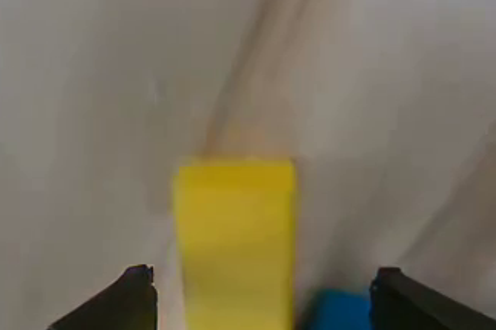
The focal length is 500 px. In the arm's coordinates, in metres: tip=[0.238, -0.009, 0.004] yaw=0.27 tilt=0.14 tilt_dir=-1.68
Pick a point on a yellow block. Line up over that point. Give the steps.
Yellow block: at (234, 194)
Where the gripper would land: (265, 285)
Error right in the image ≈ -0.006 m
Error up in the image ≈ 0.022 m
Image right, in the arm's axes = (cos(yaw), sin(yaw)) = (cos(0.27), sin(0.27)) = (0.964, 0.267)
Image up, in the arm's axes = (-sin(yaw), cos(yaw)) = (-0.267, 0.964)
Move = error right · image right + error up · image up = -0.006 · (0.964, 0.267) + 0.022 · (-0.267, 0.964) = (-0.012, 0.020) m
Goal = tip + move = (0.238, -0.009) + (-0.012, 0.020) = (0.226, 0.011) m
Length of the move = √((-0.012)² + 0.020²) = 0.023 m
Lined up already (within 0.02 m)? 0.023 ≥ 0.02, so no
